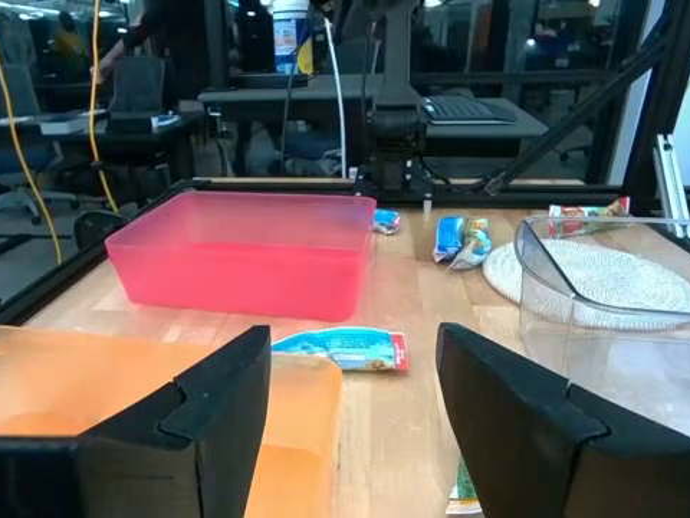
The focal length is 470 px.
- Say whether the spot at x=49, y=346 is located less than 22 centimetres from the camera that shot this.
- No
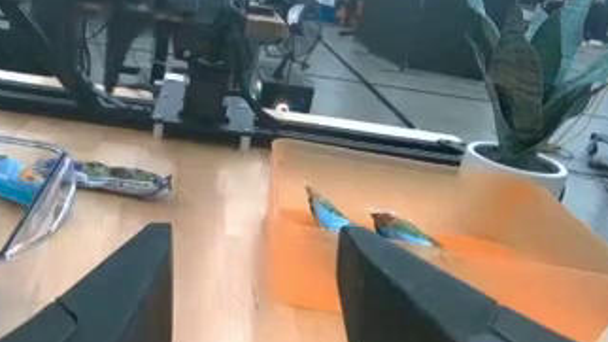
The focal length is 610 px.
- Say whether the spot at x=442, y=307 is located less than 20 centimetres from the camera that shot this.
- Yes
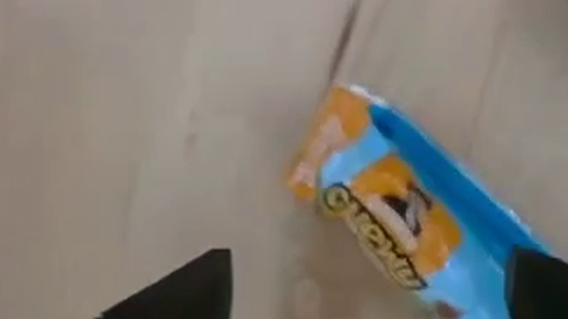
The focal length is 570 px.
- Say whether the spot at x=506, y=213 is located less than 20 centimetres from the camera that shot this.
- Yes
